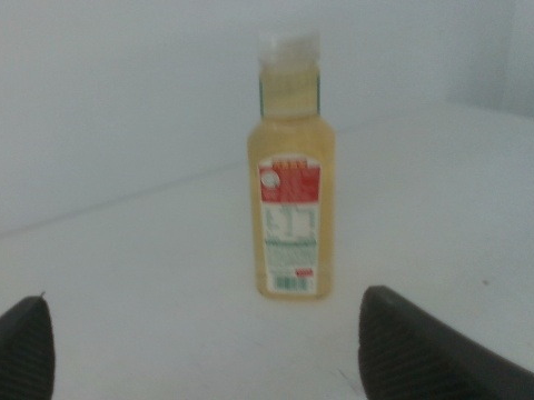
The approach depth from the fingertips to the bottle at [292, 139] is about 231 mm.
The side of the gripper that the bottle at [292, 139] is on is the right.
